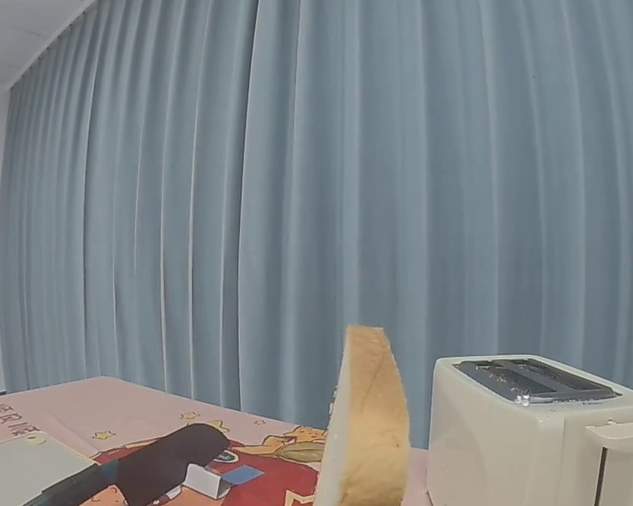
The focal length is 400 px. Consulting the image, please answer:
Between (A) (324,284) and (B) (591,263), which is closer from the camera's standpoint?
(B) (591,263)

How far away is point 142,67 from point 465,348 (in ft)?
5.926

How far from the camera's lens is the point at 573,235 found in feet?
2.417

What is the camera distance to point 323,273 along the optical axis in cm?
114.6

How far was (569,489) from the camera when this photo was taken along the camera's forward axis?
0.602ft

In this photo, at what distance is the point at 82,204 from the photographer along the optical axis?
194.8 cm

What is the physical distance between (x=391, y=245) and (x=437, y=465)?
711 mm

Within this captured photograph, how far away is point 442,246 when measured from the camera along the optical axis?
915 mm

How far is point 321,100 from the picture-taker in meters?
1.156

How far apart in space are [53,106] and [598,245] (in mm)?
3023

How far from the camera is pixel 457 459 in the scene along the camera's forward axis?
279 millimetres

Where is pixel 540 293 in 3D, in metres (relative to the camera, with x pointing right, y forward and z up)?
(0.490, 0.786, -0.077)

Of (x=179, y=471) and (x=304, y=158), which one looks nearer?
(x=179, y=471)

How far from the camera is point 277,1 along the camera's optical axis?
4.103 feet

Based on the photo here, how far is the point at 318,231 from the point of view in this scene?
1.150m

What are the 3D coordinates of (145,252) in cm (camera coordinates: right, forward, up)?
(-70.9, 160.5, 1.4)

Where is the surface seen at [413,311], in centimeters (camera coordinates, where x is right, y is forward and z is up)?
(23.7, 94.1, -14.0)

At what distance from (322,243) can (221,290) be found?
1.355 feet

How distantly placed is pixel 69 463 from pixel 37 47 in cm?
347.6

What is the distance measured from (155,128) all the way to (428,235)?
50.00 inches

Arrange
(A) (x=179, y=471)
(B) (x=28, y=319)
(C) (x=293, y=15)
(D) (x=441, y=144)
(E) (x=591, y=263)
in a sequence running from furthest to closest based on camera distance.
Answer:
(B) (x=28, y=319)
(C) (x=293, y=15)
(D) (x=441, y=144)
(E) (x=591, y=263)
(A) (x=179, y=471)

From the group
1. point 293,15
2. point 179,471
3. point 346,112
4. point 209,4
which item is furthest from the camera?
point 209,4

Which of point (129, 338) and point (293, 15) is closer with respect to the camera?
point (293, 15)
